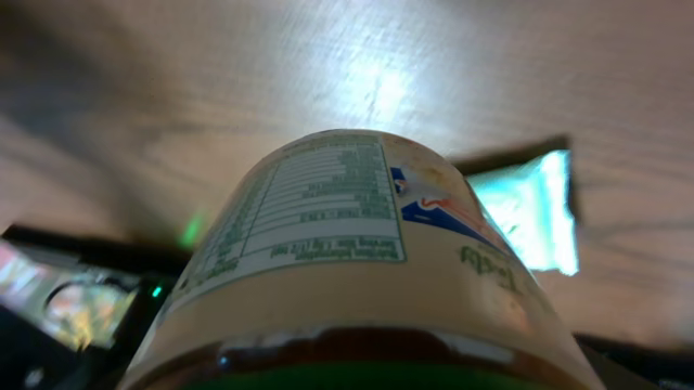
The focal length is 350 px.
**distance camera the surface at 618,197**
approximately 186 mm

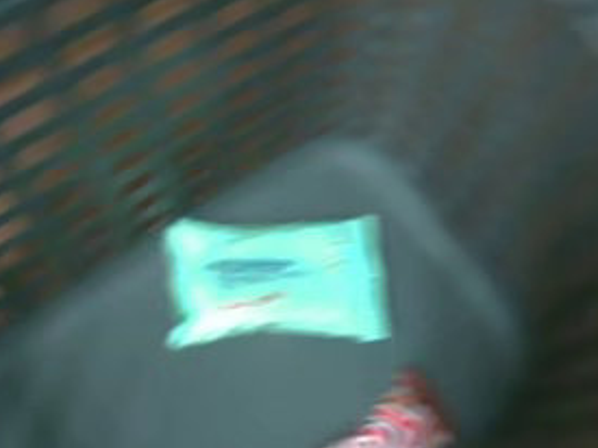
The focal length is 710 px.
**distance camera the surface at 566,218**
approximately 377 mm

